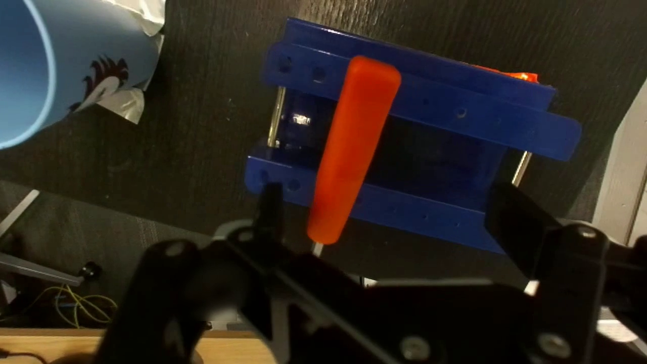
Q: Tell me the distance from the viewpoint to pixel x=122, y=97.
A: Roughly 302 mm from the viewpoint.
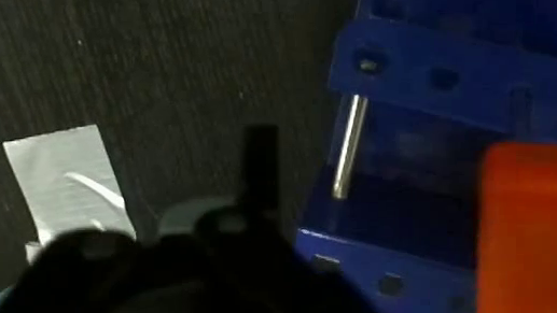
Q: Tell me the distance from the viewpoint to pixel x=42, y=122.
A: Roughly 352 mm from the viewpoint.
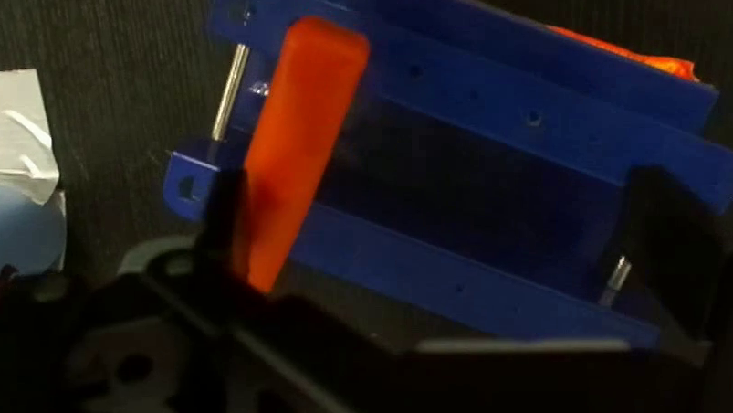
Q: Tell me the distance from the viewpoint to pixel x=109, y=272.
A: Roughly 366 mm from the viewpoint.
